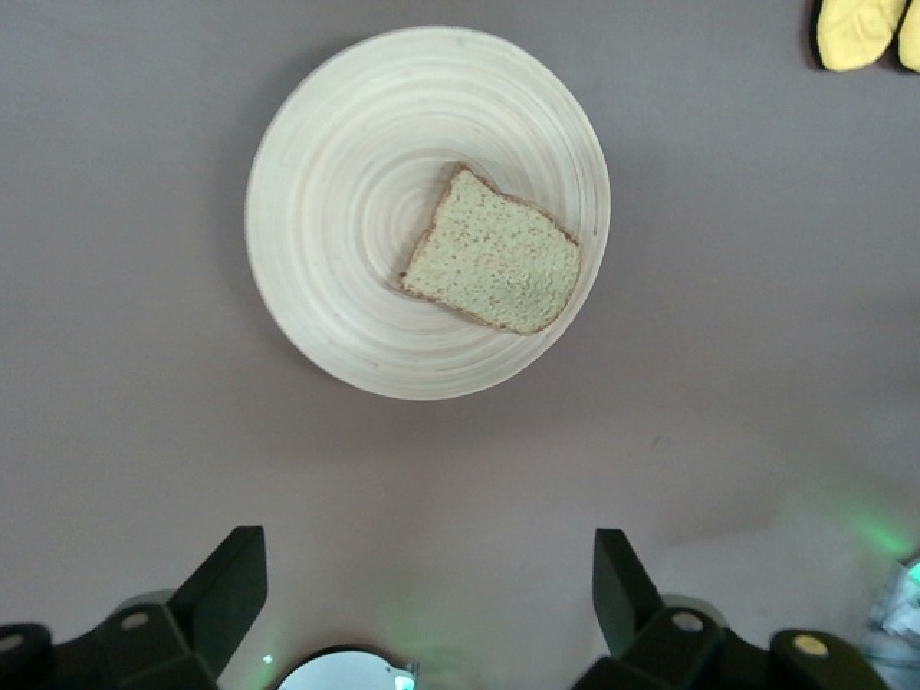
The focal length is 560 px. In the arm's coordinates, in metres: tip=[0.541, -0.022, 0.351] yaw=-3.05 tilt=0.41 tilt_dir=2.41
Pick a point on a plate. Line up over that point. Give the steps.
Plate: at (347, 288)
Where the gripper would land: (337, 281)
Error right in the picture: about 0.007 m
Error up in the picture: about -0.007 m
Picture right, in the arm's axes = (cos(yaw), sin(yaw)) = (cos(-3.05), sin(-3.05)) = (-0.996, -0.091)
Picture up, in the arm's axes = (-sin(yaw), cos(yaw)) = (0.091, -0.996)
Move = error right * picture right + error up * picture up = 0.007 * (-0.996, -0.091) + (-0.007) * (0.091, -0.996) = (-0.008, 0.006) m
Target = tip + move = (0.541, -0.022) + (-0.008, 0.006) = (0.533, -0.016) m
Length of the move = sqrt((-0.008)^2 + 0.006^2) = 0.010 m
Lined up already (within 0.02 m)? 0.010 < 0.02, so yes
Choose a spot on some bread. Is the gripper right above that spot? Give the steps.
Bread: at (493, 266)
Where the gripper would land: (337, 281)
Error right in the picture: about 0.133 m
Error up in the picture: about 0.006 m
Picture right, in the arm's axes = (cos(yaw), sin(yaw)) = (cos(-3.05), sin(-3.05)) = (-0.996, -0.091)
Picture up, in the arm's axes = (-sin(yaw), cos(yaw)) = (0.091, -0.996)
Move = error right * picture right + error up * picture up = 0.133 * (-0.996, -0.091) + 0.006 * (0.091, -0.996) = (-0.132, -0.018) m
Target = tip + move = (0.541, -0.022) + (-0.132, -0.018) = (0.409, -0.040) m
Length of the move = sqrt((-0.132)^2 + (-0.018)^2) = 0.133 m
Lined up (within 0.02 m)? 0.133 >= 0.02, so no
